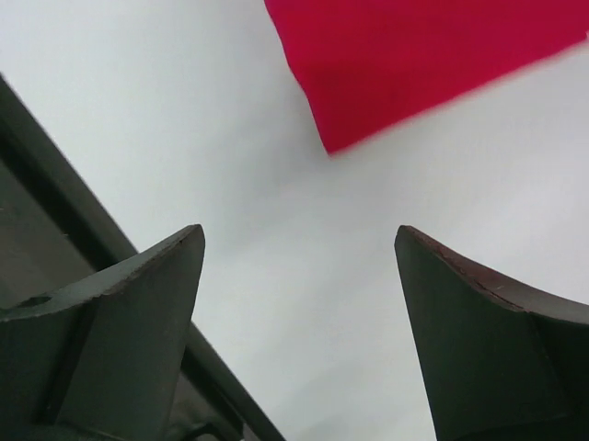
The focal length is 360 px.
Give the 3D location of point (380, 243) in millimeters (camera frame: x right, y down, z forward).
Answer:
(65, 16, 288)

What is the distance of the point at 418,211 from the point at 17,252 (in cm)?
30.4

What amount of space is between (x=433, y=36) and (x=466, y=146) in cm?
8.4

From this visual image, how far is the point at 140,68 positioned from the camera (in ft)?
0.801

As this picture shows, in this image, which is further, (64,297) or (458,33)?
(458,33)

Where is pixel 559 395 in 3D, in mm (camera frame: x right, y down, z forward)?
(44, 29, 60)

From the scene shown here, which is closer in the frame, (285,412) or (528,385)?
(528,385)

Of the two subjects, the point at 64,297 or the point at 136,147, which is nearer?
the point at 64,297

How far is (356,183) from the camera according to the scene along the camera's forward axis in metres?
0.274

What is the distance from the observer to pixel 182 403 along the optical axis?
0.306 metres

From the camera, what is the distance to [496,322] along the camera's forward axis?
0.256 feet

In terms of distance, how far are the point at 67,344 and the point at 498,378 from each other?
8.8 centimetres

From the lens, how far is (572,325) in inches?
2.25

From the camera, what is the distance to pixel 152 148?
0.257m

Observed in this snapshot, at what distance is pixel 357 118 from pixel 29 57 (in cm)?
22.6

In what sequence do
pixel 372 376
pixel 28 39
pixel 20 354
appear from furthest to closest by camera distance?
1. pixel 372 376
2. pixel 28 39
3. pixel 20 354

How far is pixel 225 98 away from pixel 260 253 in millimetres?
117

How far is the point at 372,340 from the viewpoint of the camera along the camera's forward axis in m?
0.309

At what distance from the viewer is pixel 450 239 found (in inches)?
11.46

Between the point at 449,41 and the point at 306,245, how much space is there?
178mm

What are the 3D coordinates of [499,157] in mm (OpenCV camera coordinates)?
(156, -51, 278)

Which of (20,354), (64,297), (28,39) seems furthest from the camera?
(28,39)

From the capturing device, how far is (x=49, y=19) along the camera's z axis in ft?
0.765
